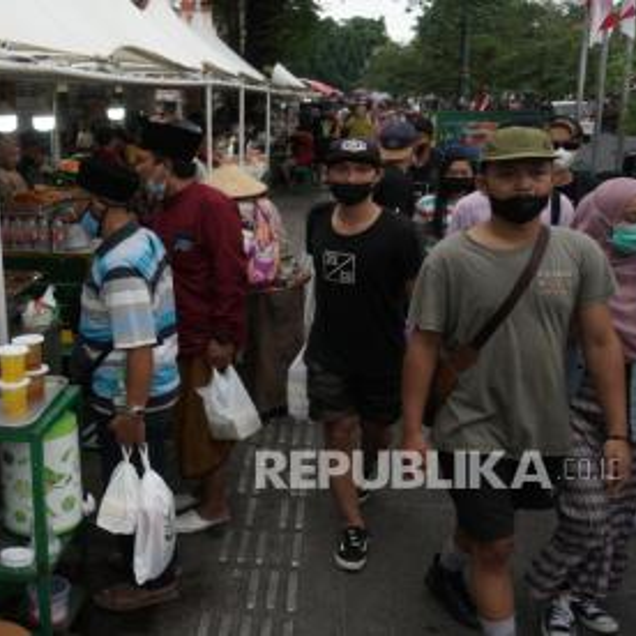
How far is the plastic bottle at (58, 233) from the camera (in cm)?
561.7
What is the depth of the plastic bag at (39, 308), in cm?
475.0
